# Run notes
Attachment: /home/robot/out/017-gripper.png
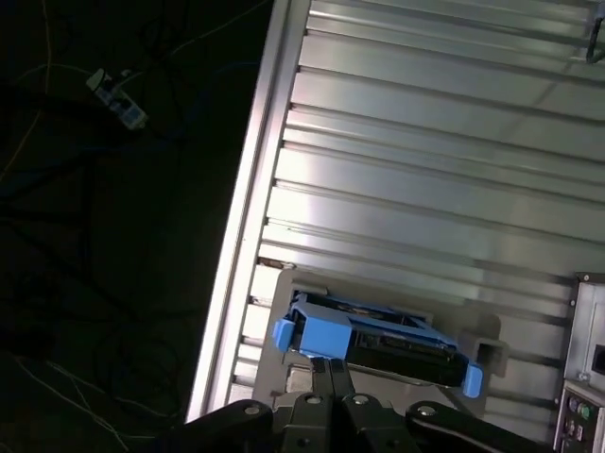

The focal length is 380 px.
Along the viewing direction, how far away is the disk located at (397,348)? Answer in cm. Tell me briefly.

It's roughly 21 cm from the lens.

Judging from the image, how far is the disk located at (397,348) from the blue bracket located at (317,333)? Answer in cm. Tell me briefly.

Roughly 5 cm in a straight line.

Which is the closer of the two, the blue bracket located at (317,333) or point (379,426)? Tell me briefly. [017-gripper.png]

It's point (379,426).

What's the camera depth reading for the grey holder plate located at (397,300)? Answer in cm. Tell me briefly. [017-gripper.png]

About 36 cm from the camera.

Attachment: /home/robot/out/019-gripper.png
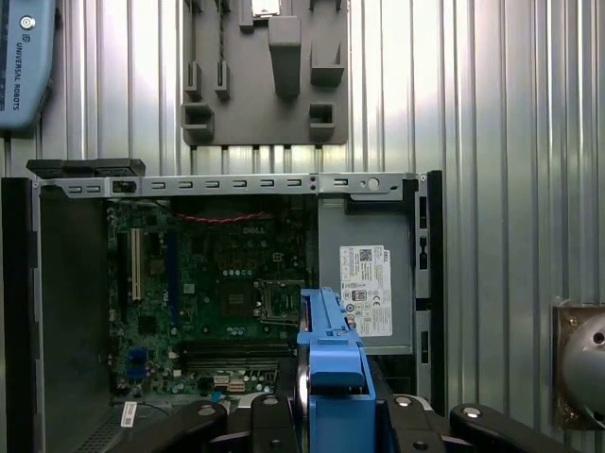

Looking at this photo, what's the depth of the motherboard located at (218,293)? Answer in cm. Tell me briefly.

Somewhere near 46 cm.

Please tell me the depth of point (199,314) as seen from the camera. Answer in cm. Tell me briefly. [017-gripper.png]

Approximately 120 cm.

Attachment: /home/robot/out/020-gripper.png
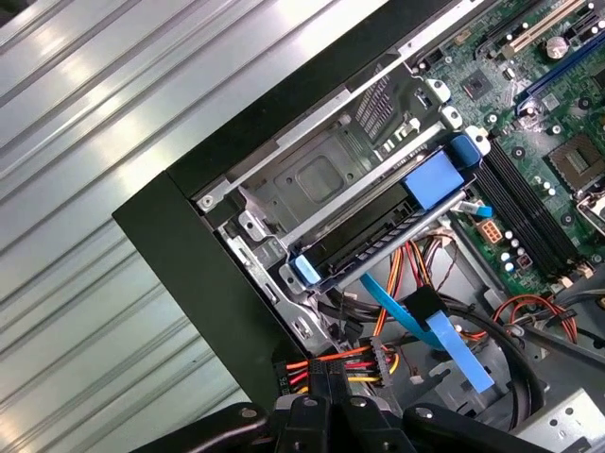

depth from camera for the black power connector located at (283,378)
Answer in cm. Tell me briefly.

Roughly 17 cm.

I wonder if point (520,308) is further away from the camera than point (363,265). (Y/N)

Y

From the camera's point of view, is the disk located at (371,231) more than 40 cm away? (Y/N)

N

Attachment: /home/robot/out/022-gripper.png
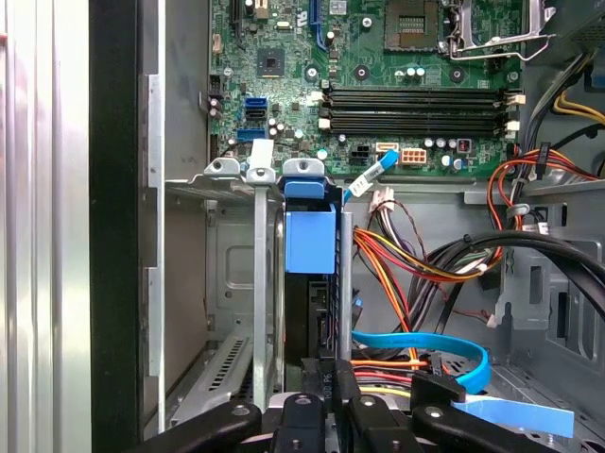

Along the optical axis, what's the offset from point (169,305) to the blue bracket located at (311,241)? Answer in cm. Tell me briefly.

Approximately -6 cm.

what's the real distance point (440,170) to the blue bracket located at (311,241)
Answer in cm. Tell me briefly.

Best guess: 18 cm.

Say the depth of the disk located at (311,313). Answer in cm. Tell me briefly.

The disk located at (311,313) sits about 16 cm away.

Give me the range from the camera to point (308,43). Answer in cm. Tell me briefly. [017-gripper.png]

38 cm, roughly.

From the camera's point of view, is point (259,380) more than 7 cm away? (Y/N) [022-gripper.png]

Y

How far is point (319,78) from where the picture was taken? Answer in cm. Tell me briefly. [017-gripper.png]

Roughly 38 cm from the viewpoint.

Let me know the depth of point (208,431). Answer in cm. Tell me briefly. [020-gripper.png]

Approximately 10 cm.

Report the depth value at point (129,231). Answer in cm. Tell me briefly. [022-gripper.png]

Somewhere near 14 cm.

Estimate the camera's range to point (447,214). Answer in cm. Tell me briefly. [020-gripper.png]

It's 35 cm away.

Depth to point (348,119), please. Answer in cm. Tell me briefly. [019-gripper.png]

About 48 cm.

